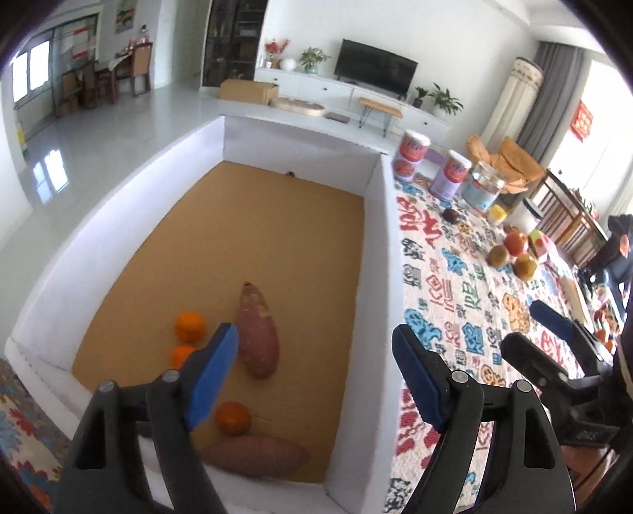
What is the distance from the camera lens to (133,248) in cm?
24.7

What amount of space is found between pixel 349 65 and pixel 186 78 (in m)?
2.792

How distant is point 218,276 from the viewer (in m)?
0.268

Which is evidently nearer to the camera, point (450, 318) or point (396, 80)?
point (450, 318)

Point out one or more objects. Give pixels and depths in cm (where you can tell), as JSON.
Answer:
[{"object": "patterned tablecloth", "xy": [454, 276], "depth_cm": 36.2}, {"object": "apple", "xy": [516, 242], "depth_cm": 44.1}, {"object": "potato", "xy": [525, 266]}, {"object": "kiwi", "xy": [497, 256], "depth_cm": 39.1}, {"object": "dark fruit", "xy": [451, 215], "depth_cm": 46.0}, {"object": "white-walled box", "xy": [390, 253], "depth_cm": 21.3}]

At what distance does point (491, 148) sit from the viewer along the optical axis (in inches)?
78.02

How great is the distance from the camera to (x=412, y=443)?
18.9cm

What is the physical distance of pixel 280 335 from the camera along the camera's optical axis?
241 mm

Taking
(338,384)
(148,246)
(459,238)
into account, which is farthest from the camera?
(459,238)

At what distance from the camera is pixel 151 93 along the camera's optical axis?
2332 millimetres

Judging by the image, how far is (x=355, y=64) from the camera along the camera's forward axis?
6.574 ft

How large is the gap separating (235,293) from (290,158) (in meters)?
0.262

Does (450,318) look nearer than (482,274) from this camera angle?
Yes

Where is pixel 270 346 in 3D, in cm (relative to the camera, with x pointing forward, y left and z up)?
(20.8, 3.9, -7.7)

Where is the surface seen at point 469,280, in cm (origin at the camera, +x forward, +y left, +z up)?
(36.4, -27.1, -3.3)

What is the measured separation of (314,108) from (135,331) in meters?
2.613

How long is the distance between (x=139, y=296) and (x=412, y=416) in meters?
0.330

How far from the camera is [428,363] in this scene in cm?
8.1
